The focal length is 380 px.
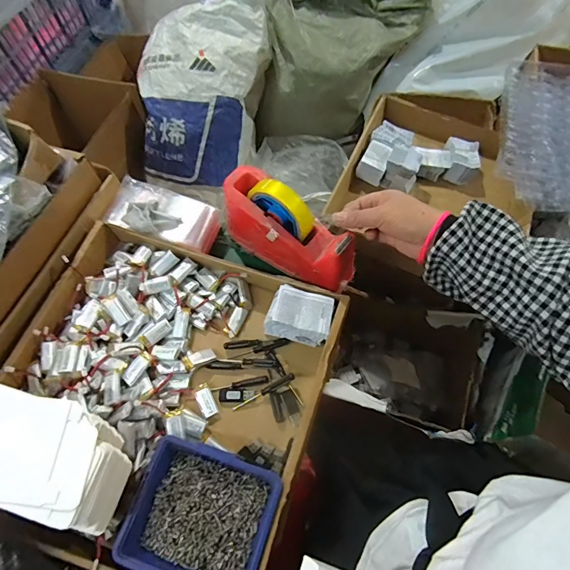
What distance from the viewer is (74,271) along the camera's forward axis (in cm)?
51.8

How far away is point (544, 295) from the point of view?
0.32m

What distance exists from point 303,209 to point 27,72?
120.6cm

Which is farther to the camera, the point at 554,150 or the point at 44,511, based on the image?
the point at 554,150

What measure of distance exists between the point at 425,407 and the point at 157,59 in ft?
4.16

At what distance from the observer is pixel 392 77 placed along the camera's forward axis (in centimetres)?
116.3

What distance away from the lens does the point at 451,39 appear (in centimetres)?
112.0

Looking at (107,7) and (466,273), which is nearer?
(466,273)

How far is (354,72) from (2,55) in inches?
39.72

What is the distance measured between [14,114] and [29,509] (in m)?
1.22

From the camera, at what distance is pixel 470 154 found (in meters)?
0.80

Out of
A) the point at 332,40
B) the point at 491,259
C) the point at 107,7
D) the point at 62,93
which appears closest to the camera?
the point at 491,259

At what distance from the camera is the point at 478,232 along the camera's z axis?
0.36 meters

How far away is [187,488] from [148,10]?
6.265ft

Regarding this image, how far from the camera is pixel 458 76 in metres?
1.10

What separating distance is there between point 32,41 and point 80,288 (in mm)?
1088

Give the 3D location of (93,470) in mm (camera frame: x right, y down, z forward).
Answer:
(-174, 168, 347)

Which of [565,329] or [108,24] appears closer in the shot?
[565,329]

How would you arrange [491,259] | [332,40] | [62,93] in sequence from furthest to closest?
[62,93]
[332,40]
[491,259]

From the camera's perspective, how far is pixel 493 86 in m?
1.10

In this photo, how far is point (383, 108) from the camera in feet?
2.83

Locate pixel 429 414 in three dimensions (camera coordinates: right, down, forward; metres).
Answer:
(0.411, 0.366, 1.084)

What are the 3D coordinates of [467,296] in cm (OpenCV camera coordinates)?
(17.6, 1.1, 36.7)
